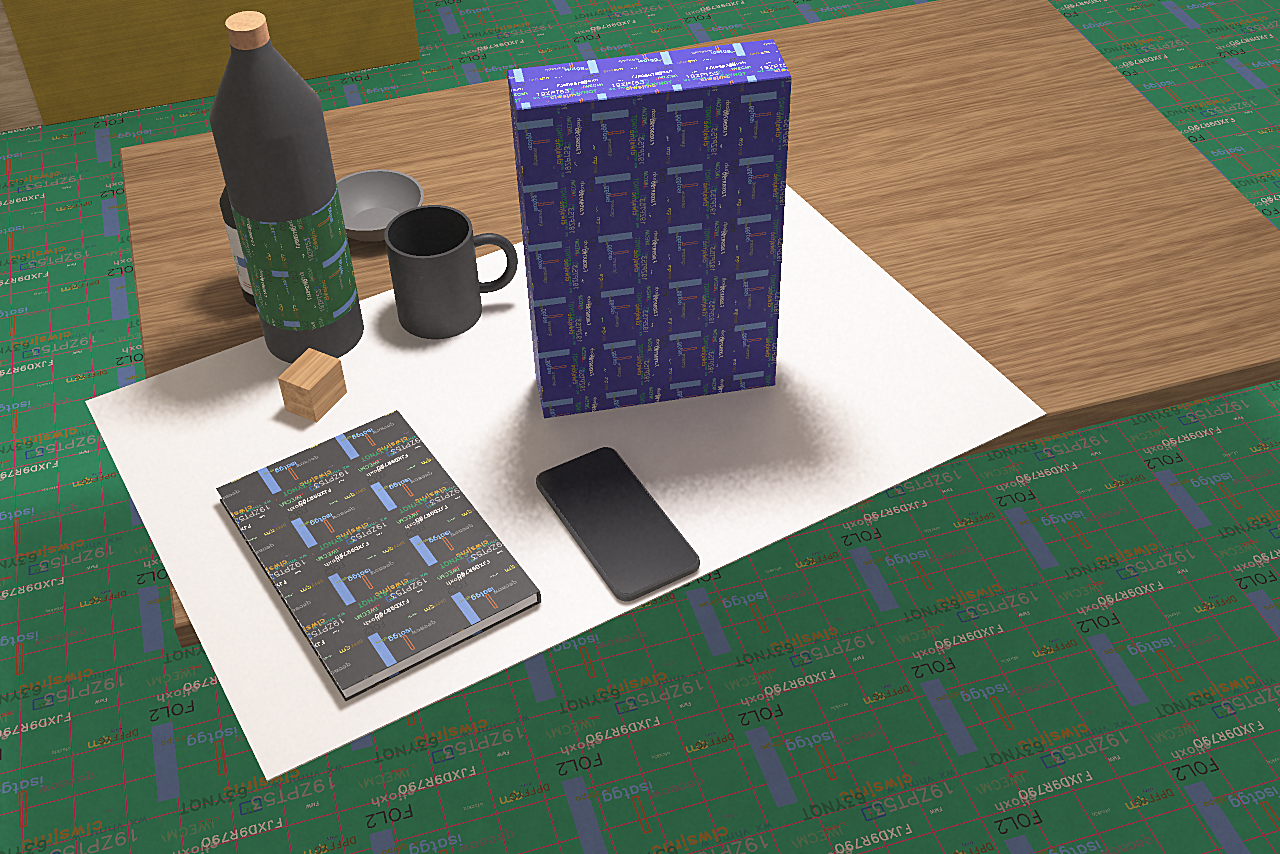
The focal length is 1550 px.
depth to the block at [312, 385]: 4.2 feet
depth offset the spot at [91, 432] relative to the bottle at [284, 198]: 3.5 feet
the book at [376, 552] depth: 3.9 feet
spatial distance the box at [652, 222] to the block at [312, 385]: 1.1 feet
